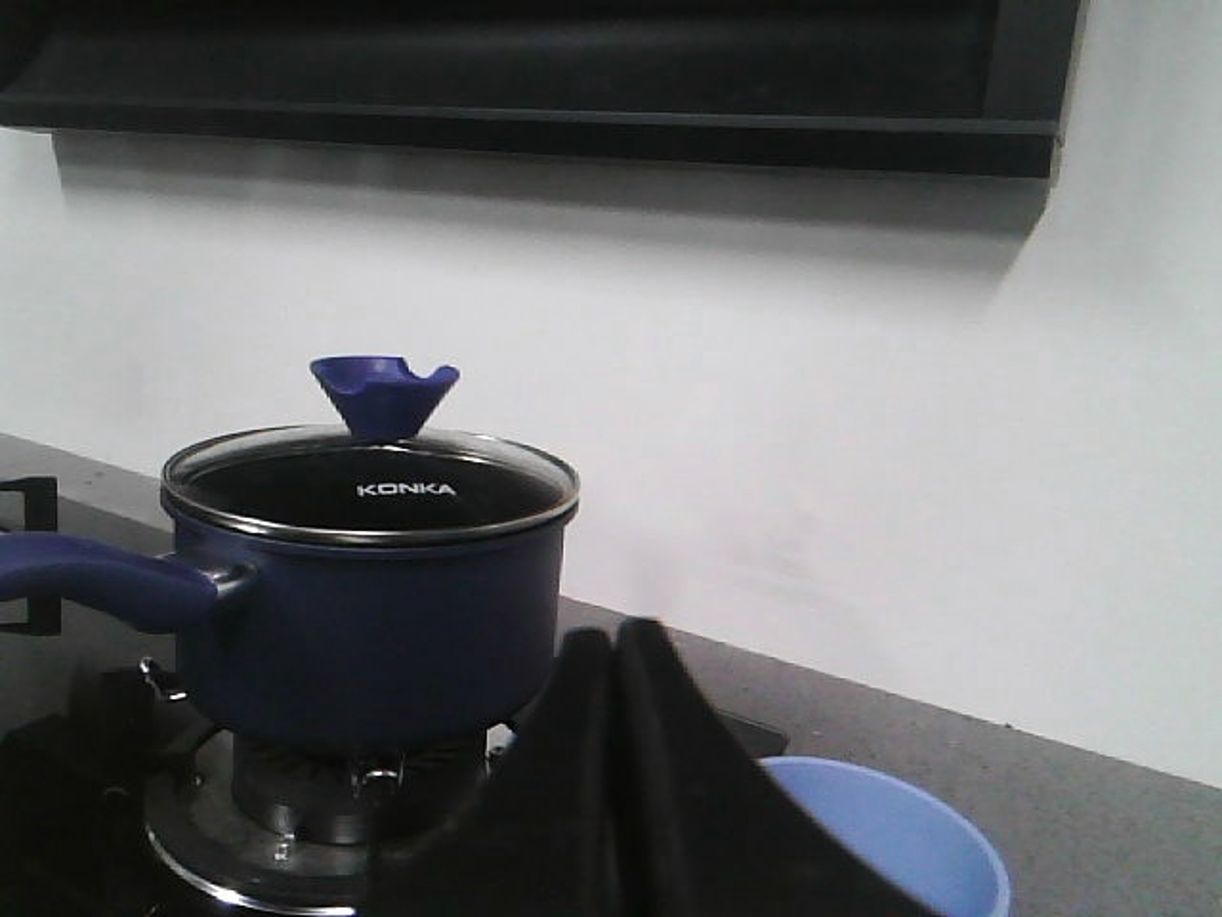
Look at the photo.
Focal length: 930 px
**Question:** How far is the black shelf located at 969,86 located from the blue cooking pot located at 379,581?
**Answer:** Around 369 mm, point to point.

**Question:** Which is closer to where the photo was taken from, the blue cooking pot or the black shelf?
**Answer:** It's the blue cooking pot.

